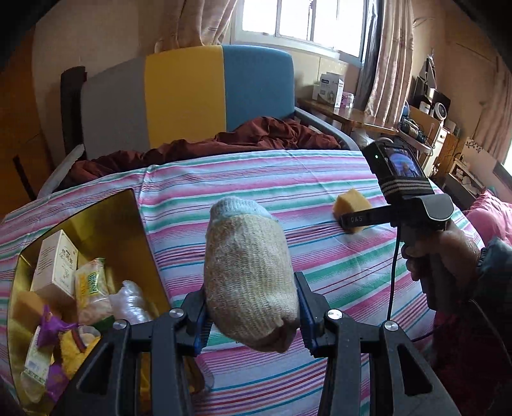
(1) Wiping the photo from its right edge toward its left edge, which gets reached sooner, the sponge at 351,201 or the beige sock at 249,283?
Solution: The sponge.
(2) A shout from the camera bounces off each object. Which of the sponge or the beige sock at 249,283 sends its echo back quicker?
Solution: The beige sock.
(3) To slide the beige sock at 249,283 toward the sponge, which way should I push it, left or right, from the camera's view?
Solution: Right.
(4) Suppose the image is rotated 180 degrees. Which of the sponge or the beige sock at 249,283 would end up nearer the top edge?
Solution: The beige sock.
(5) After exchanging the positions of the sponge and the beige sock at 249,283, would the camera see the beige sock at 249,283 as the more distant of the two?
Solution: Yes.
